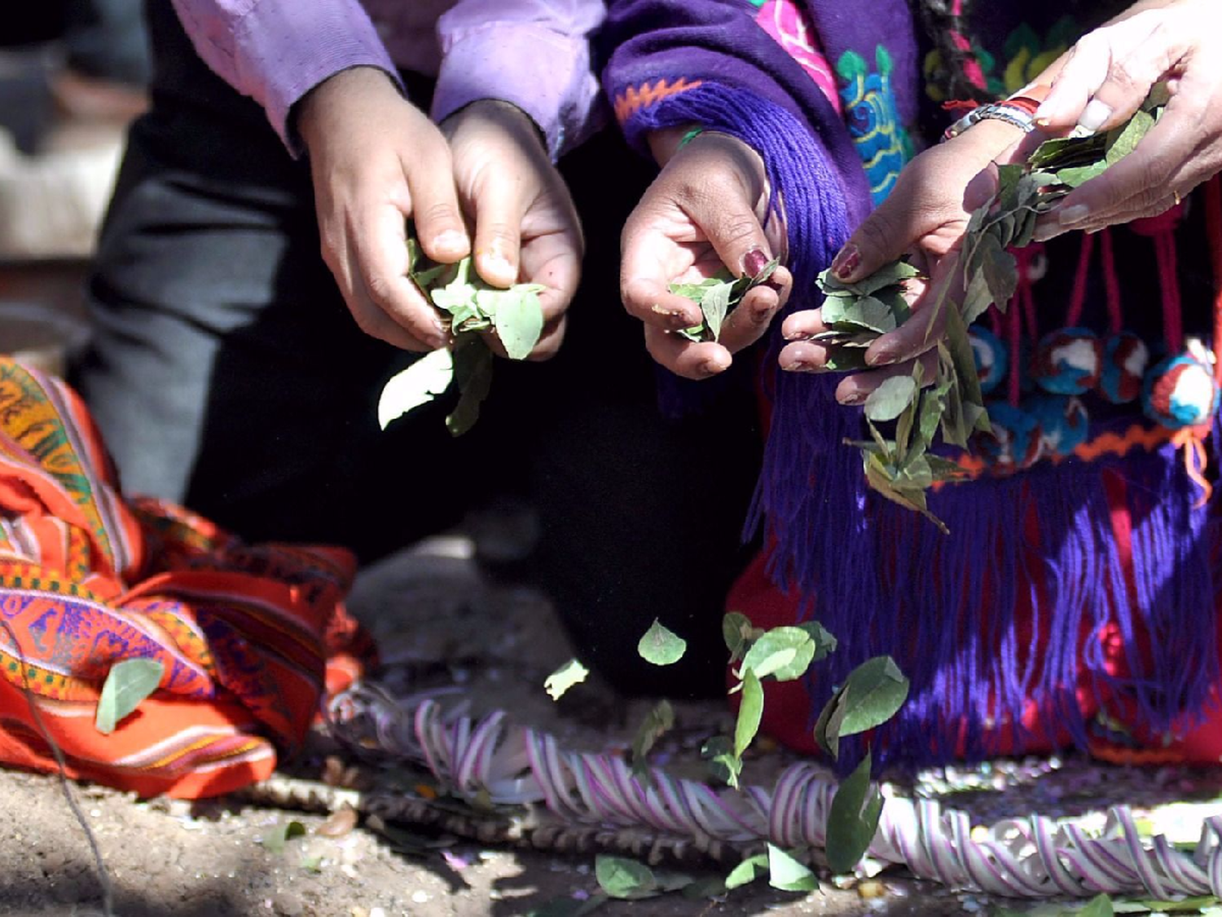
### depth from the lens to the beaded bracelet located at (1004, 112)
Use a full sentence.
The scene depth at the beaded bracelet located at (1004, 112) is 95.1 centimeters.

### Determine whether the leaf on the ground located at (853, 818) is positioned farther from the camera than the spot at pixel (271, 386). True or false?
false

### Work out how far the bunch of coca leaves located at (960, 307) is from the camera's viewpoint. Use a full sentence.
The camera sees the bunch of coca leaves located at (960, 307) at a depth of 91.2 centimeters.

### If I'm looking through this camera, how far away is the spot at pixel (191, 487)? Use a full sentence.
The scene depth at the spot at pixel (191, 487) is 130.1 centimeters.

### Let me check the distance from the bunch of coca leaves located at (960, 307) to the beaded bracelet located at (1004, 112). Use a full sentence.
A straight line from the bunch of coca leaves located at (960, 307) to the beaded bracelet located at (1004, 112) would be 10.7 centimeters long.

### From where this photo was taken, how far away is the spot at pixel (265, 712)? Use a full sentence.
Along the camera's viewing axis, the spot at pixel (265, 712) is 106.4 centimeters out.

